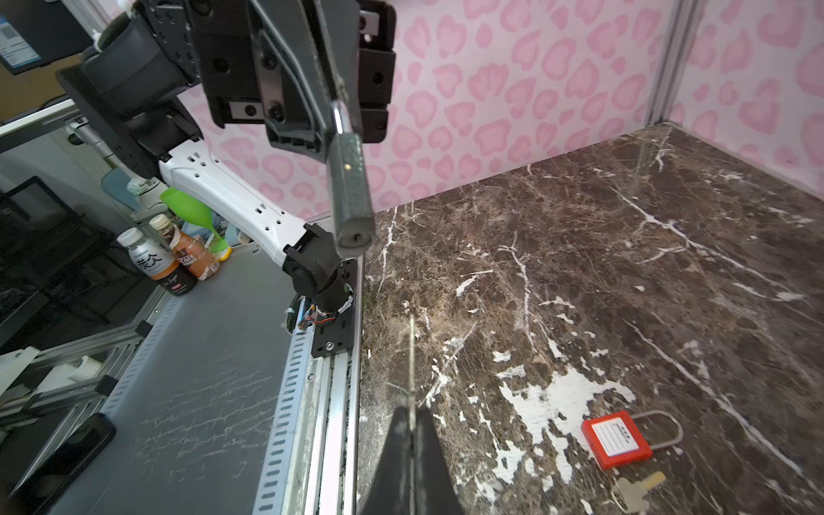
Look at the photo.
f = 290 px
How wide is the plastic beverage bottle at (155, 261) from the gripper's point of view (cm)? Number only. 6.8
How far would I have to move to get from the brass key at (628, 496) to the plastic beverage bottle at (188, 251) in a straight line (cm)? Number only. 86.1
